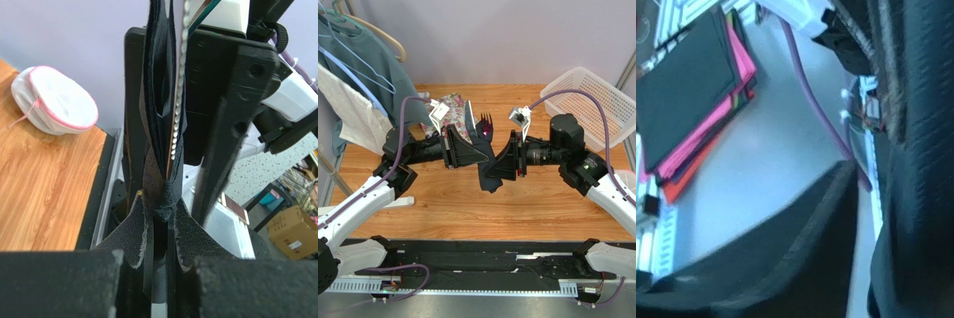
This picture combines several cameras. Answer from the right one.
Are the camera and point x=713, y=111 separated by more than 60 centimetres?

yes

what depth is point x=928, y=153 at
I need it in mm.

105

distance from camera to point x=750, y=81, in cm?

81.8

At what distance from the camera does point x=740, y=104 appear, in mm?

822

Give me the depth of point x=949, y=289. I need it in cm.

12.2

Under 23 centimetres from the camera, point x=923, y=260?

yes

